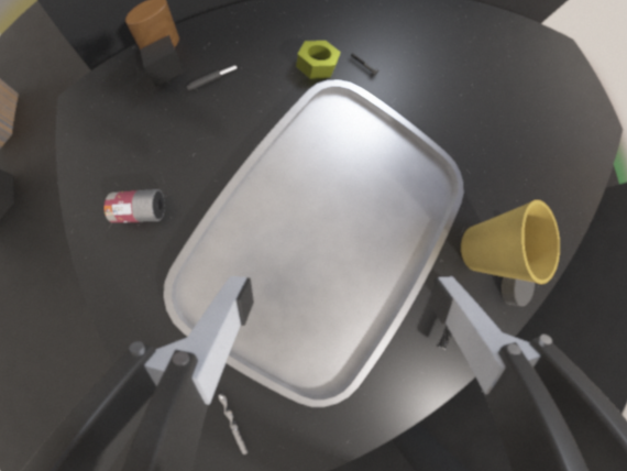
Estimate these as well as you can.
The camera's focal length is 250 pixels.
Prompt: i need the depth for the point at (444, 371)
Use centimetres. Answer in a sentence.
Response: The camera sees the point at (444, 371) at a depth of 21.5 cm.

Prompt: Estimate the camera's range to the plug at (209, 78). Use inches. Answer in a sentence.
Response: The plug at (209, 78) has a depth from the camera of 8.0 in.

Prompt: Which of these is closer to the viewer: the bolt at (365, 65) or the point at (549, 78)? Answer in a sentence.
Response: Looking at the bolt at (365, 65) and the point at (549, 78), what sits nearer the lens is the bolt at (365, 65).

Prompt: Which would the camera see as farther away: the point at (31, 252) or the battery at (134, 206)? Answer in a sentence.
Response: Checking the point at (31, 252) against the battery at (134, 206), the farther from the camera turns out to be the point at (31, 252).

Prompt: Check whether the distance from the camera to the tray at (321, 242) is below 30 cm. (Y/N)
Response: Y

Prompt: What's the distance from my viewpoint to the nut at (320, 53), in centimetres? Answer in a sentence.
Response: The depth of the nut at (320, 53) is 22.1 cm.

